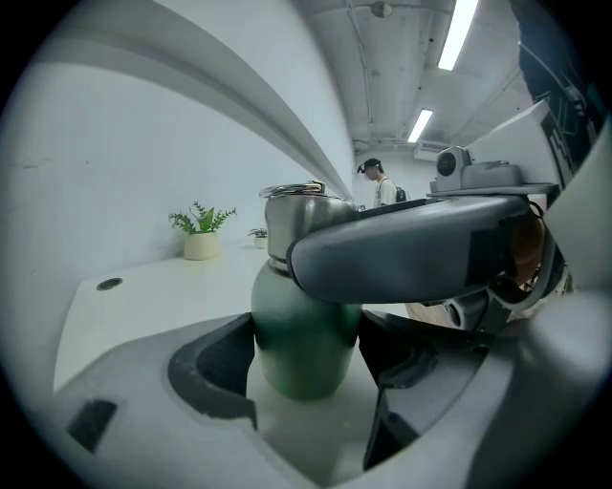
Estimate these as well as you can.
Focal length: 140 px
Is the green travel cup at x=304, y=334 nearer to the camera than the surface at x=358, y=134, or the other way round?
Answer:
The green travel cup at x=304, y=334
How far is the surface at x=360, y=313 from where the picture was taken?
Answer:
74 millimeters
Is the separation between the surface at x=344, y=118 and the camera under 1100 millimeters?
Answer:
No
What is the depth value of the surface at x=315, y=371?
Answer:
64 millimeters
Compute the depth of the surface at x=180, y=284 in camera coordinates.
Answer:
229 millimeters
